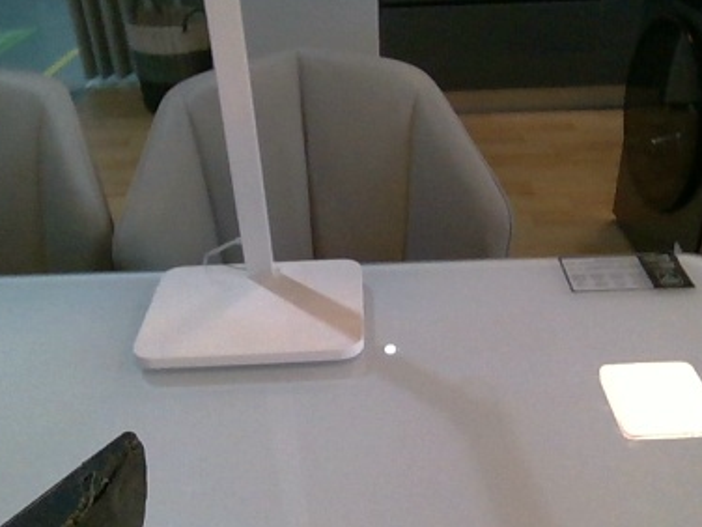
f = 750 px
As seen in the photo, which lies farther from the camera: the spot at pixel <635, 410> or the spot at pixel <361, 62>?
spot at pixel <361, 62>
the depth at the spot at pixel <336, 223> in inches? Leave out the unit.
41.7
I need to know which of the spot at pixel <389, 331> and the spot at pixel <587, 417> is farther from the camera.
spot at pixel <389, 331>
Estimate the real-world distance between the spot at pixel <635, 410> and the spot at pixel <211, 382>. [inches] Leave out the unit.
15.3
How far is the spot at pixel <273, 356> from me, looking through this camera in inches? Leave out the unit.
27.9
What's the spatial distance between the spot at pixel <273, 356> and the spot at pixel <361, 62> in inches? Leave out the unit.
19.4
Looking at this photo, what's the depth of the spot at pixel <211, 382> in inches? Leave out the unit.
27.8
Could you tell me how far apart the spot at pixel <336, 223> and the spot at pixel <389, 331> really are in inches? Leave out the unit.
13.1
